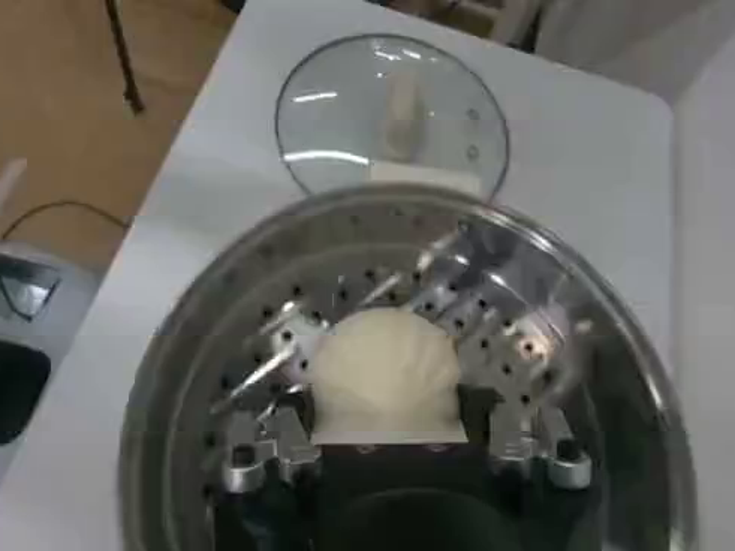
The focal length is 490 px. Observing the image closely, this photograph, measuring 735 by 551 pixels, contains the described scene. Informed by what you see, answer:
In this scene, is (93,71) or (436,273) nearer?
(436,273)

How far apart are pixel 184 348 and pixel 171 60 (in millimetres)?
1523

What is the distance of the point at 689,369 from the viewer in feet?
1.645

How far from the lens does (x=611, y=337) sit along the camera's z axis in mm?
292

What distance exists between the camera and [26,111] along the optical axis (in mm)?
1382

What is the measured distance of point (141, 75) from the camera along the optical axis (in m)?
1.481

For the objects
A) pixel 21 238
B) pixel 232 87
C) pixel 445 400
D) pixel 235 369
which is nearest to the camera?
pixel 445 400

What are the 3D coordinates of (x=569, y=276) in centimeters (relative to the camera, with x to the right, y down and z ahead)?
(12.5, 0.1, 30.1)

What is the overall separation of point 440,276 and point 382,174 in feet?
0.276

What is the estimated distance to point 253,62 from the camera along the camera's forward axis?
2.030 feet

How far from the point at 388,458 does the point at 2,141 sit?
162.9 cm

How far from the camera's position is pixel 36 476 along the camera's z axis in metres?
0.403

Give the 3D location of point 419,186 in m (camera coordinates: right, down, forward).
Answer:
(0.032, -0.055, 0.303)

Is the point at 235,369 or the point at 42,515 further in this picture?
the point at 42,515

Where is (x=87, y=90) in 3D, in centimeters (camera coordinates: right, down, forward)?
(-83.0, -54.6, 143.6)

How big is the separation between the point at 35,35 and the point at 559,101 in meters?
1.619

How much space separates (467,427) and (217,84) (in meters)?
0.555

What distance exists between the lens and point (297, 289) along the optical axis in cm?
34.3

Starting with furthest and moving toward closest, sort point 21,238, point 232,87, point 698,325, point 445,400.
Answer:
point 21,238, point 232,87, point 698,325, point 445,400

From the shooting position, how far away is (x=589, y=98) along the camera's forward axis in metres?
0.652

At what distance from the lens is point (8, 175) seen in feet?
4.238

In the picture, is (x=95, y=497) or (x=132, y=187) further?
(x=132, y=187)

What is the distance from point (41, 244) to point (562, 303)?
4.335 ft
